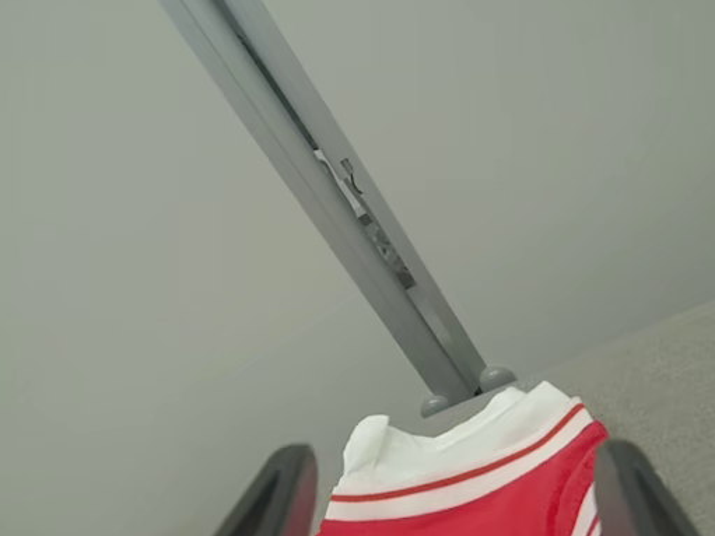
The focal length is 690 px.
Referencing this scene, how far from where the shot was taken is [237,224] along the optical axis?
2.394 ft

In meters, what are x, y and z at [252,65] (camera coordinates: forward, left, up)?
(0.675, 0.090, 0.176)

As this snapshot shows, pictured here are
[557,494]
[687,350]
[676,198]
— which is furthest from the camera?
[676,198]

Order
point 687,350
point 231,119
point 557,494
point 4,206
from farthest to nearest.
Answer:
point 4,206, point 231,119, point 687,350, point 557,494

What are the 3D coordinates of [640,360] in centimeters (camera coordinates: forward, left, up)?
(36.1, -15.4, -4.9)

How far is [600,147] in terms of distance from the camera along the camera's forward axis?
0.61 meters

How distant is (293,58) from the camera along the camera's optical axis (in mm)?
658

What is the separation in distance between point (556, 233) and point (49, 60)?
49.2 centimetres

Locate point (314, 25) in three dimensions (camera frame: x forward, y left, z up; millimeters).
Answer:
(642, 34, 201)

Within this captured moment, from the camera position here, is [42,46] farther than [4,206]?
No

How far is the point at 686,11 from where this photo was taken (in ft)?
1.82

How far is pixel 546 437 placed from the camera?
12.00 inches

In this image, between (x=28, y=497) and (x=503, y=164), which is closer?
(x=503, y=164)

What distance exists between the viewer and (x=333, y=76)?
0.66 metres

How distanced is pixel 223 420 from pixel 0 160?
351 millimetres

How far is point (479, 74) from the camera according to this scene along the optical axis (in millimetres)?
617

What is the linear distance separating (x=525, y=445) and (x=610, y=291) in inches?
15.50

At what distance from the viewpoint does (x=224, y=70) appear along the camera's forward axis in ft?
2.21

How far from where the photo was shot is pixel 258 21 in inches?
25.74

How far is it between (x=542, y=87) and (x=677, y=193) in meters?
0.15

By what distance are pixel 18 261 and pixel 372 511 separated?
0.62 metres

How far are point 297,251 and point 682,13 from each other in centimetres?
40.2

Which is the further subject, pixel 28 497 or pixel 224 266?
pixel 28 497
